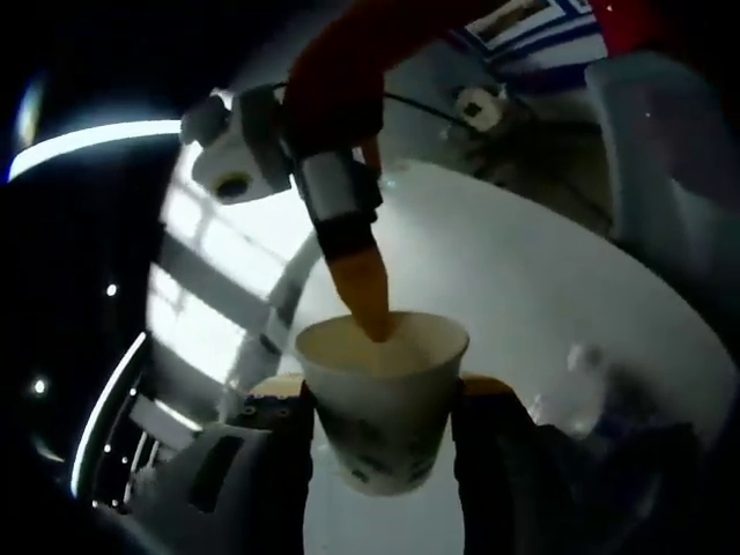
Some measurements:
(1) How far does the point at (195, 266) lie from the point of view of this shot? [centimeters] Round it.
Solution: 239 cm.
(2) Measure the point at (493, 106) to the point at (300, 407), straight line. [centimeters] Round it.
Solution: 179 cm.
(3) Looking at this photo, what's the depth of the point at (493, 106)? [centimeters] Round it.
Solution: 122 cm.
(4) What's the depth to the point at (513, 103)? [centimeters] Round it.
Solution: 140 cm.
